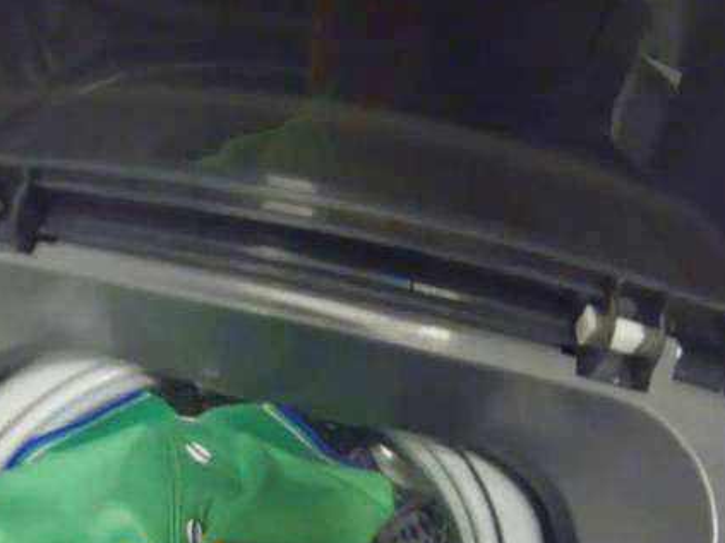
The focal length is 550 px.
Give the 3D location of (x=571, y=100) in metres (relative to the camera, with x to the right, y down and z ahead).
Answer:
(0.067, -0.059, 0.151)

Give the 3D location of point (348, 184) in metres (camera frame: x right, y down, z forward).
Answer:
(-0.003, -0.031, 0.173)

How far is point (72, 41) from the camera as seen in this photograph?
0.470 ft

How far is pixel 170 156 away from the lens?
6.73 inches

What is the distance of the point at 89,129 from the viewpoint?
0.168m

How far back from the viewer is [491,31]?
13.9cm

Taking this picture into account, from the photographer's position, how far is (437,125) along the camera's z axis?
0.161 m

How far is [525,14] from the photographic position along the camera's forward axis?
13.3cm

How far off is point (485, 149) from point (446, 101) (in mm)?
20

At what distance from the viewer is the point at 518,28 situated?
0.449 feet

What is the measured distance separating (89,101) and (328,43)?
8.3cm

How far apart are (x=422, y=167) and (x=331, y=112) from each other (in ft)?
0.108

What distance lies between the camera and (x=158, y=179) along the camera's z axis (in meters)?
0.174

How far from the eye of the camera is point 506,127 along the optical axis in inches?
6.29

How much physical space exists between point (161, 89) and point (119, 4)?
36 millimetres

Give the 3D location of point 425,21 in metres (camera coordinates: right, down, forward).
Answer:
(0.023, -0.079, 0.138)

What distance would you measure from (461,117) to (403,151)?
0.073 feet

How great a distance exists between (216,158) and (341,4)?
0.232 feet
